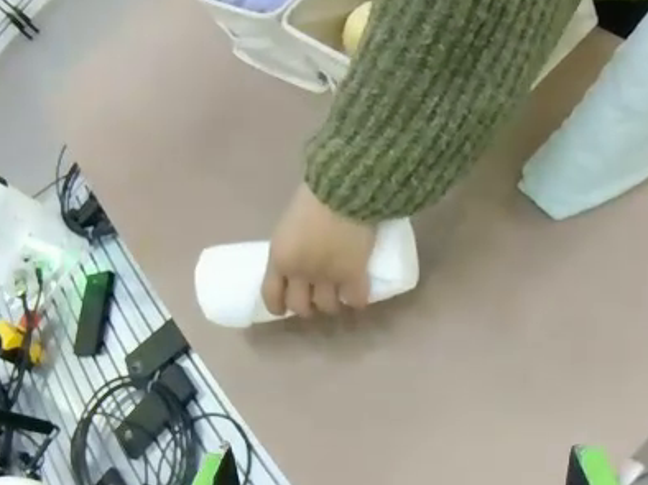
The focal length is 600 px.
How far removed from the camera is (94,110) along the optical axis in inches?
40.18

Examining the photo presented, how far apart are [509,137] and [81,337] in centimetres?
76.4

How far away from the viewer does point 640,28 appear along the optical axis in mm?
403

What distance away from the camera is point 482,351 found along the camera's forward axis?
0.52m

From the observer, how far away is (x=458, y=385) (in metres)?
0.52

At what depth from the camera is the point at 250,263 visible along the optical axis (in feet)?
1.84

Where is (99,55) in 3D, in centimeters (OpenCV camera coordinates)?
(-46.0, -38.5, 111.8)

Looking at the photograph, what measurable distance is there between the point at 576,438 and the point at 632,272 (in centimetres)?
16.0

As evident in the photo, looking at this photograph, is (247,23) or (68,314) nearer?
(247,23)

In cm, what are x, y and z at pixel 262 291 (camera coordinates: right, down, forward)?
(-5.6, 4.4, 53.8)

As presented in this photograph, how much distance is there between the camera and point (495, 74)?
0.38m

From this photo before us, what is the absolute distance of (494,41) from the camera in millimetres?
365

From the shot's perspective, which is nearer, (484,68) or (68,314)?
(484,68)

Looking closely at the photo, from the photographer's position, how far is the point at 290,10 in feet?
2.12

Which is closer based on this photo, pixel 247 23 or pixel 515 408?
pixel 515 408

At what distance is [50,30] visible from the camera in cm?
352.2

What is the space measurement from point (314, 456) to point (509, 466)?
0.19m

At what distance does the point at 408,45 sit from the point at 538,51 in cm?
9.0

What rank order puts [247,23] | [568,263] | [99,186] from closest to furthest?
[568,263] → [247,23] → [99,186]

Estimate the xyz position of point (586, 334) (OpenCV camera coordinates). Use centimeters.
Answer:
(23.0, 7.9, 48.5)

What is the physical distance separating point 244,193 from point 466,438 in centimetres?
41.1

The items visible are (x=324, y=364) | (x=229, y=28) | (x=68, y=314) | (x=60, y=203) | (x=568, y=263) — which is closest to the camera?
(x=568, y=263)

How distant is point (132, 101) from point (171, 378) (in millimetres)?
470
